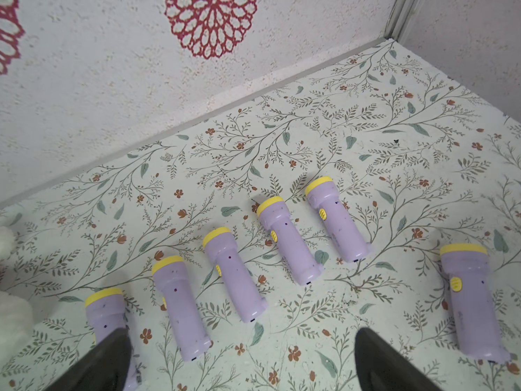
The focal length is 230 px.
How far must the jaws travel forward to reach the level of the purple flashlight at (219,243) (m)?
about 0.206 metres
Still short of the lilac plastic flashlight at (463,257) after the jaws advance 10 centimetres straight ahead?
yes
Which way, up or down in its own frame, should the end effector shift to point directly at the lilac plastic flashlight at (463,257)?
down
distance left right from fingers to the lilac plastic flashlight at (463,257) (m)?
right by 0.269 metres
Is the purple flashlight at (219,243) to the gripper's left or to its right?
left
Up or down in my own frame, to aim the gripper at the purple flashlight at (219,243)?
down
